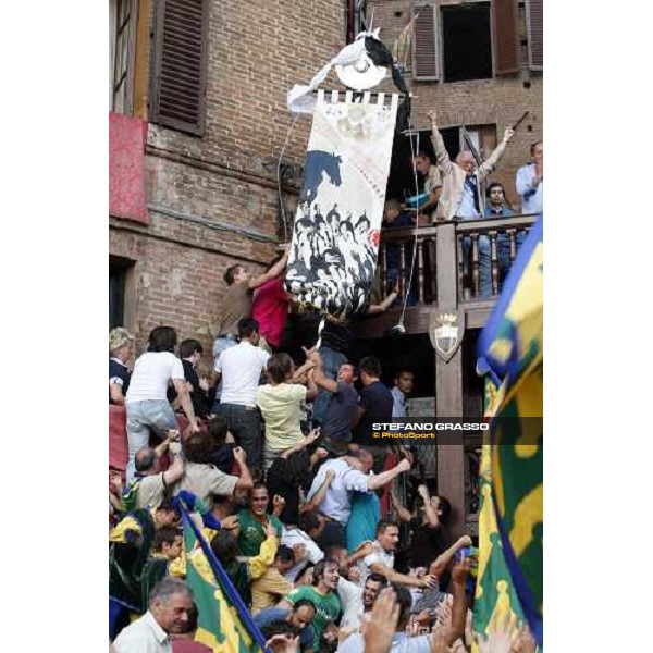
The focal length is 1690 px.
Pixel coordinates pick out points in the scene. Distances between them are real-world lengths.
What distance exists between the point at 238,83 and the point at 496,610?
227 inches

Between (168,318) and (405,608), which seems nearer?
(405,608)

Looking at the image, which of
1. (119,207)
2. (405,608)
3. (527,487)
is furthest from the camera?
(119,207)

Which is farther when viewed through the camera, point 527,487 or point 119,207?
point 119,207

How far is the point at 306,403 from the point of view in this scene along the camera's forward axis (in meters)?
12.9

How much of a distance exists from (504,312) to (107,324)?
7.07 meters

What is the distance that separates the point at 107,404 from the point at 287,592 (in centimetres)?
190

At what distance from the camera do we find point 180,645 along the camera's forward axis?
453 inches

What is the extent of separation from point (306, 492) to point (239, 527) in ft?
2.06

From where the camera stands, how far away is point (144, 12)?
14930 millimetres

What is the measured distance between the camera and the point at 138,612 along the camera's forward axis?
12.1m

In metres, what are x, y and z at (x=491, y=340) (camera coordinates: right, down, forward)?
(0.57, 0.05, 5.88)

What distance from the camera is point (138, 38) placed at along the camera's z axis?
48.8ft

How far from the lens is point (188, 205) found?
48.0 feet

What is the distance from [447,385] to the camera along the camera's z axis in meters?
13.1

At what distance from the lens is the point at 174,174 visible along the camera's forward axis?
14594 mm

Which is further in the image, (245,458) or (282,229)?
(282,229)

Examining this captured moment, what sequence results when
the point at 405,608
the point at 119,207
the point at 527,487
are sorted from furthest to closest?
the point at 119,207 → the point at 405,608 → the point at 527,487

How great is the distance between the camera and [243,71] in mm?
15266

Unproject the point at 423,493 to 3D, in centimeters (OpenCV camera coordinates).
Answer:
(73, 125, 1268)

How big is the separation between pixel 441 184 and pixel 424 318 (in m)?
1.17

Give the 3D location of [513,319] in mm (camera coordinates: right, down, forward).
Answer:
(644, -24, 5824)

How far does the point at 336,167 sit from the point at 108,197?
73.2 inches
